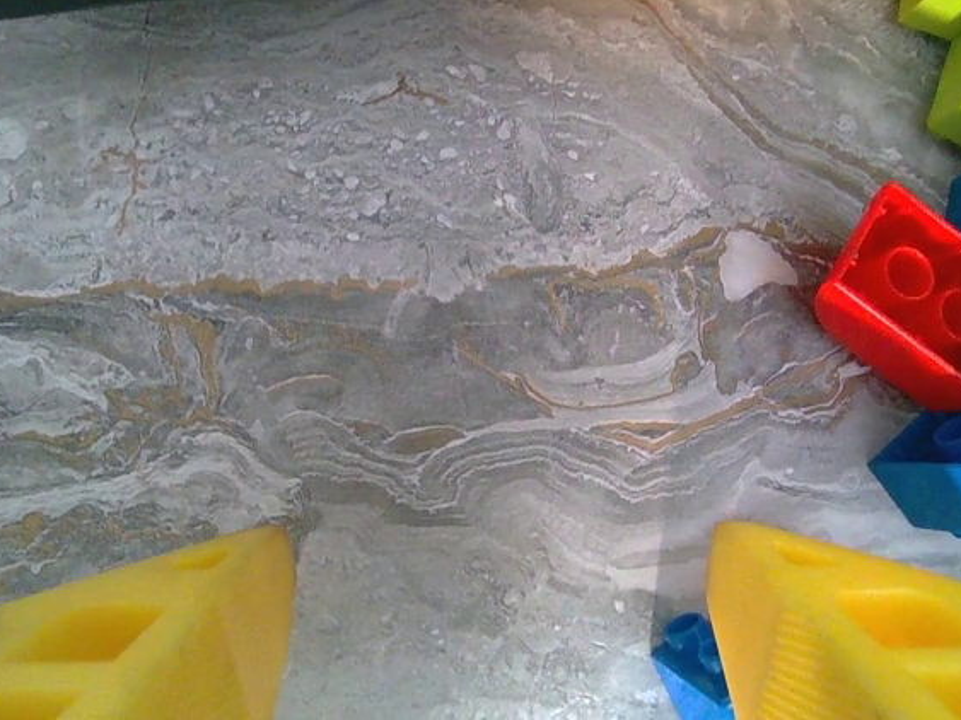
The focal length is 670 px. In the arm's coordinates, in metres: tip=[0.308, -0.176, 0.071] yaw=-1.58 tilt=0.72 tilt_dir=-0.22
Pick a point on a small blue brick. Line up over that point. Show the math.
Small blue brick: pixel (687, 659)
Where the gripper would land: (452, 535)
Error right in the image ≈ 0.048 m
Error up in the image ≈ -0.025 m
Image right, in the arm's axes = (cos(yaw), sin(yaw)) = (cos(-1.58), sin(-1.58)) = (-0.009, -1.000)
Image up, in the arm's axes = (-sin(yaw), cos(yaw)) = (1.000, -0.009)
Move = error right * image right + error up * image up = 0.048 * (-0.009, -1.000) + (-0.025) * (1.000, -0.009) = (-0.025, -0.048) m
Goal = tip + move = (0.308, -0.176) + (-0.025, -0.048) = (0.283, -0.224) m
Length of the move = sqrt((-0.025)^2 + (-0.048)^2) = 0.054 m
Lined up to begin with (within 0.02 m)? 0.054 >= 0.02, so no
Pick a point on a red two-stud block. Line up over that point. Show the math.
Red two-stud block: pixel (914, 297)
Where the gripper would land: (452, 535)
Error right in the image ≈ 0.104 m
Error up in the image ≈ 0.052 m
Image right, in the arm's axes = (cos(yaw), sin(yaw)) = (cos(-1.58), sin(-1.58)) = (-0.009, -1.000)
Image up, in the arm's axes = (-sin(yaw), cos(yaw)) = (1.000, -0.009)
Move = error right * image right + error up * image up = 0.104 * (-0.009, -1.000) + 0.052 * (1.000, -0.009) = (0.051, -0.104) m
Goal = tip + move = (0.308, -0.176) + (0.051, -0.104) = (0.359, -0.280) m
Length of the move = sqrt(0.051^2 + (-0.104)^2) = 0.116 m
Lined up to begin with (within 0.02 m)? 0.116 >= 0.02, so no
